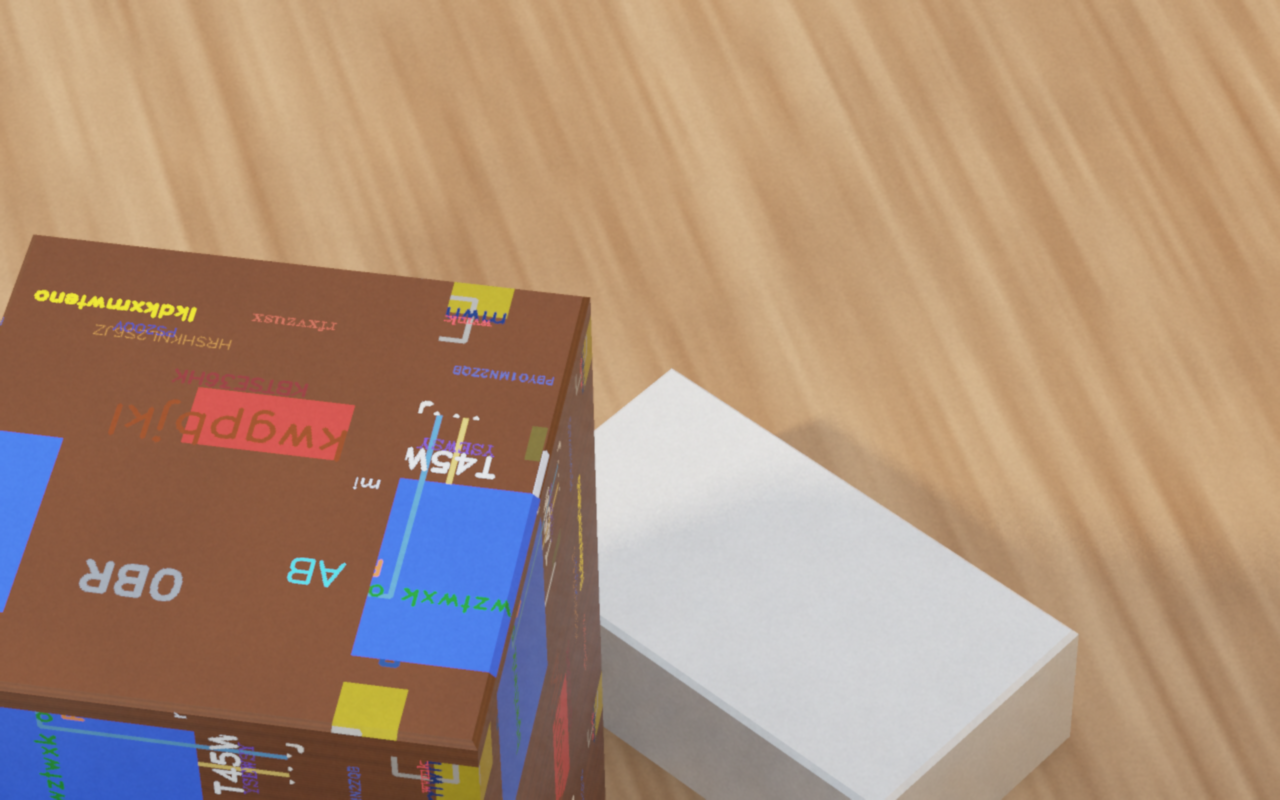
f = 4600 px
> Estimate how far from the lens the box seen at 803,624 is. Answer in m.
0.654
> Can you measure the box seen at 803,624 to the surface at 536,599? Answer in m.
0.113
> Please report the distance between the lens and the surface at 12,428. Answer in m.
0.549
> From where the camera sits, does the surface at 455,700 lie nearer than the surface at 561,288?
yes
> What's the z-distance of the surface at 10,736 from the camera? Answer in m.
0.528
